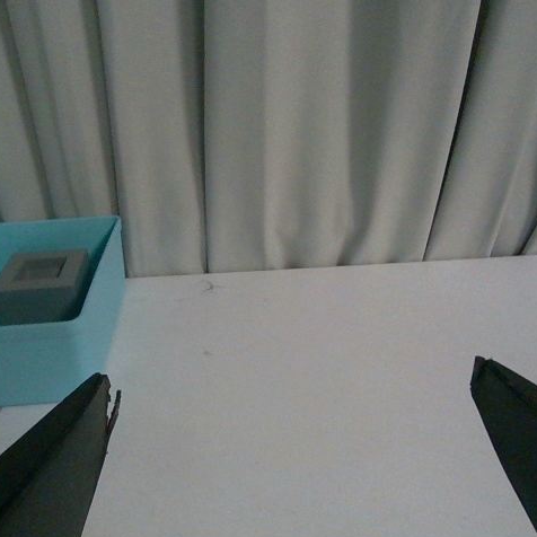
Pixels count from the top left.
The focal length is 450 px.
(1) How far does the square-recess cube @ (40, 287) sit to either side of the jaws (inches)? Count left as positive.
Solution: 8.6
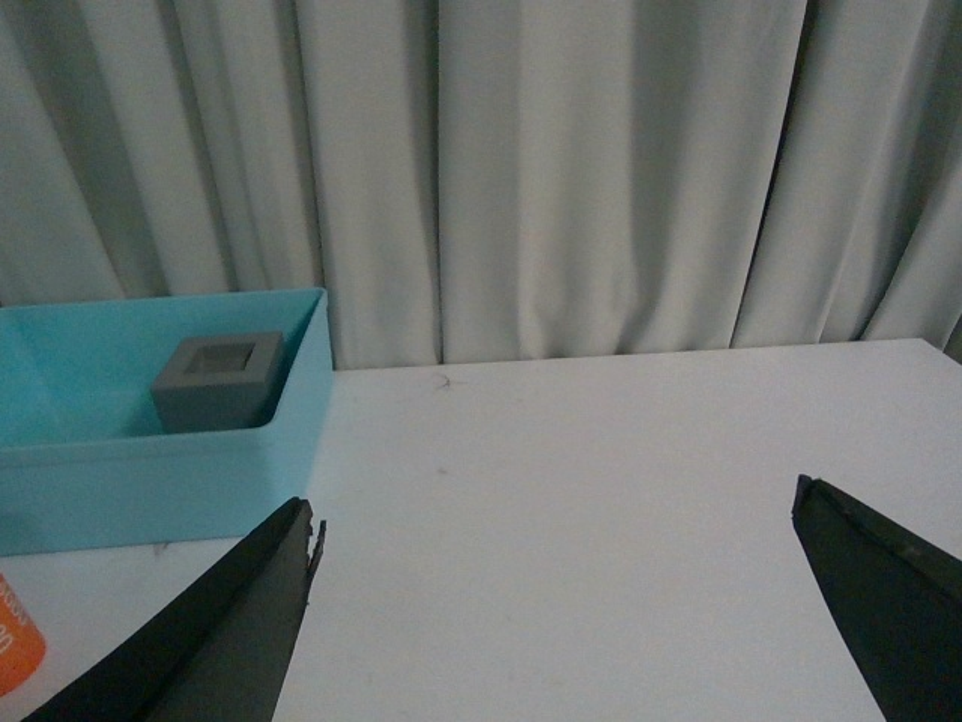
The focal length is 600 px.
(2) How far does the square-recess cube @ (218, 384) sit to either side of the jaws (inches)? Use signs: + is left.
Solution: 8.6
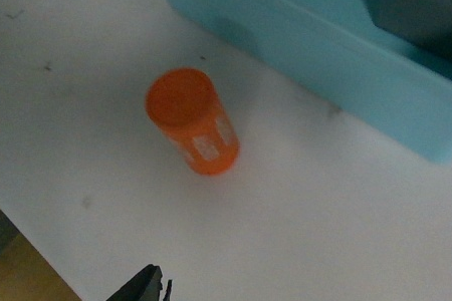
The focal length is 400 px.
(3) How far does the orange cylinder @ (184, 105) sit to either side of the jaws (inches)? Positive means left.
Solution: 2.5
